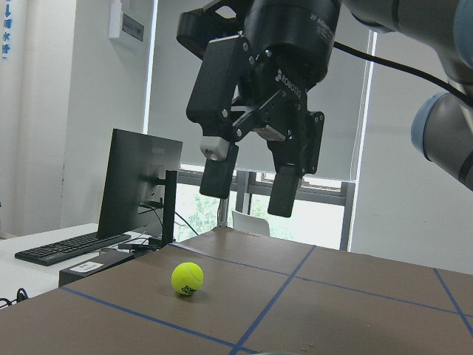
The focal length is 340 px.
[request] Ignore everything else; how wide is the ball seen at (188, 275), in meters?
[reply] 0.066 m
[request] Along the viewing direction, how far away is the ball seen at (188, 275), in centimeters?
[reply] 72.3 cm
